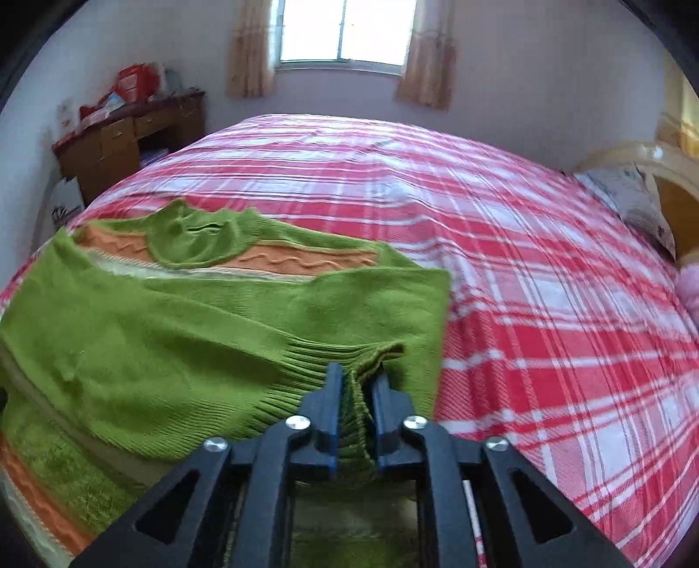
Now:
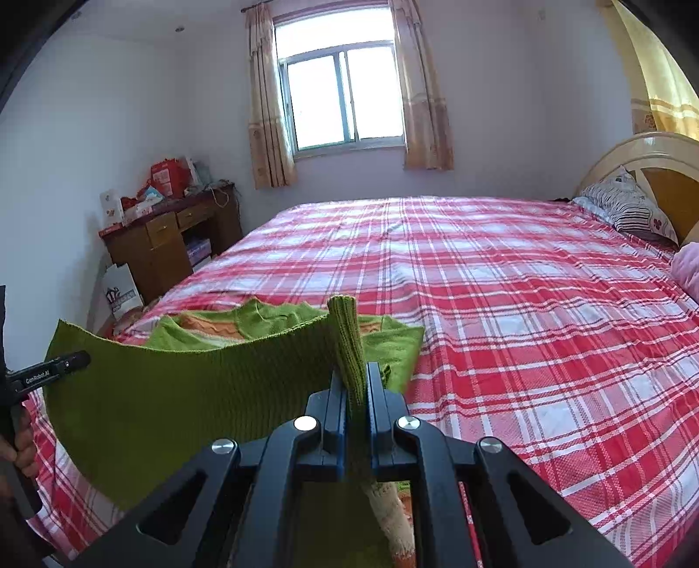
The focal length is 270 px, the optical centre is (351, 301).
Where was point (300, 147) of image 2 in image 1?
[285, 59]
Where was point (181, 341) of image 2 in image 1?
[69, 265]
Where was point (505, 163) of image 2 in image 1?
[505, 119]
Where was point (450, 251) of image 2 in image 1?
[458, 180]
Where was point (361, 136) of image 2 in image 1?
[355, 58]
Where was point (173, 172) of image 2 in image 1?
[140, 78]
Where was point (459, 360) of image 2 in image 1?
[503, 339]
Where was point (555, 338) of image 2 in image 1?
[601, 327]
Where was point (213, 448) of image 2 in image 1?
on the gripper
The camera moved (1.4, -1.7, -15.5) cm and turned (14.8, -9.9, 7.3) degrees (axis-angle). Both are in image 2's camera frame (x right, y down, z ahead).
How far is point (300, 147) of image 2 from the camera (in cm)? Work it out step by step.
In image 1: (285, 59)
Lens distortion: too large to triangulate
Depth by eye ≈ 197.2 cm
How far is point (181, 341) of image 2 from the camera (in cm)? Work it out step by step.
In image 1: (69, 265)
Lens distortion: too large to triangulate
Depth by eye ≈ 34.9 cm
